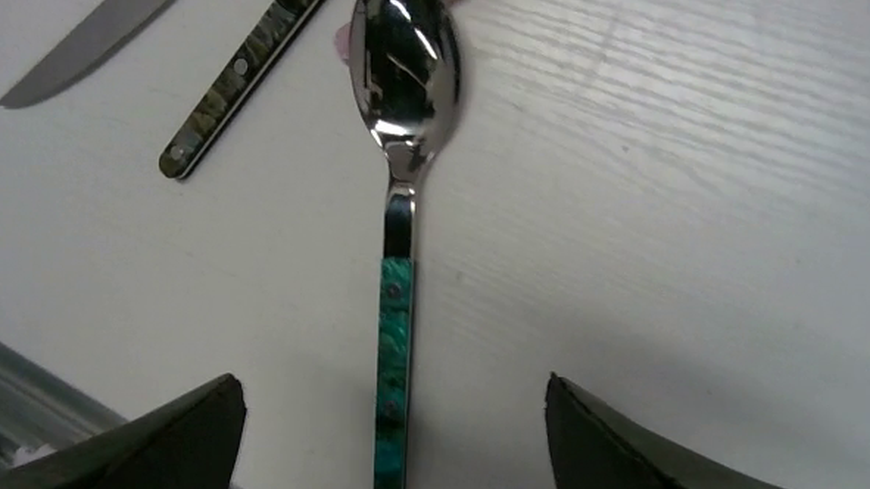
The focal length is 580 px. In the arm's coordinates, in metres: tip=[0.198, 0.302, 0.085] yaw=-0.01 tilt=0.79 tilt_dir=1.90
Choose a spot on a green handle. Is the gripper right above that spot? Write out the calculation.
Green handle: at (396, 351)
Spot straight below the gripper: (465, 342)
Gap right in the image ≈ -0.025 m
Gap up in the image ≈ -0.003 m
Image right, in the arm's axes = (cos(yaw), sin(yaw)) = (cos(-0.01), sin(-0.01)) = (1.000, -0.010)
Image up, in the arm's axes = (-sin(yaw), cos(yaw)) = (0.010, 1.000)
Move = gap right * image right + gap up * image up = -0.025 * (1.000, -0.010) + (-0.003) * (0.010, 1.000) = (-0.025, -0.003) m
Goal = tip + move = (0.198, 0.302) + (-0.025, -0.003) = (0.173, 0.299) m
Distance to move = sqrt((-0.025)^2 + (-0.003)^2) = 0.025 m
Lined up (within 0.02 m)? 0.025 >= 0.02, so no
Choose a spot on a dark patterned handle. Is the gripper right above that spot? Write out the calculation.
Dark patterned handle: at (249, 68)
Spot straight below the gripper: (465, 342)
Gap right in the image ≈ -0.085 m
Gap up in the image ≈ 0.103 m
Image right, in the arm's axes = (cos(yaw), sin(yaw)) = (cos(-0.01), sin(-0.01)) = (1.000, -0.010)
Image up, in the arm's axes = (-sin(yaw), cos(yaw)) = (0.010, 1.000)
Move = gap right * image right + gap up * image up = -0.085 * (1.000, -0.010) + 0.103 * (0.010, 1.000) = (-0.084, 0.104) m
Goal = tip + move = (0.198, 0.302) + (-0.084, 0.104) = (0.114, 0.406) m
Distance to move = sqrt((-0.084)^2 + 0.104^2) = 0.134 m
Lined up (within 0.02 m)? 0.134 >= 0.02, so no
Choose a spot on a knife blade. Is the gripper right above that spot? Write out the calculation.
Knife blade: at (96, 31)
Spot straight below the gripper: (465, 342)
Gap right in the image ≈ -0.164 m
Gap up in the image ≈ 0.126 m
Image right, in the arm's axes = (cos(yaw), sin(yaw)) = (cos(-0.01), sin(-0.01)) = (1.000, -0.010)
Image up, in the arm's axes = (-sin(yaw), cos(yaw)) = (0.010, 1.000)
Move = gap right * image right + gap up * image up = -0.164 * (1.000, -0.010) + 0.126 * (0.010, 1.000) = (-0.163, 0.128) m
Goal = tip + move = (0.198, 0.302) + (-0.163, 0.128) = (0.035, 0.430) m
Distance to move = sqrt((-0.163)^2 + 0.128^2) = 0.207 m
Lined up (within 0.02 m)? 0.207 >= 0.02, so no
